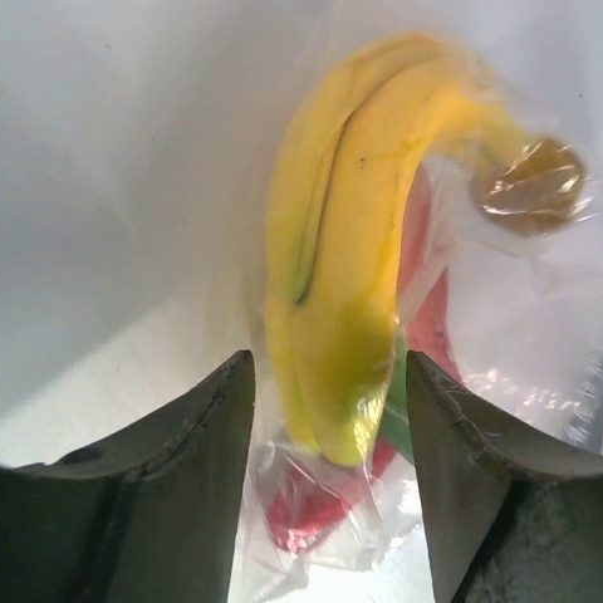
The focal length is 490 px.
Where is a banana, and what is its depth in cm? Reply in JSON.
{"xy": [398, 103], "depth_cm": 15.6}
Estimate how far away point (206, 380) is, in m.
0.117
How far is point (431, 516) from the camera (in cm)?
10.7
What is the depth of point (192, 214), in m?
0.179
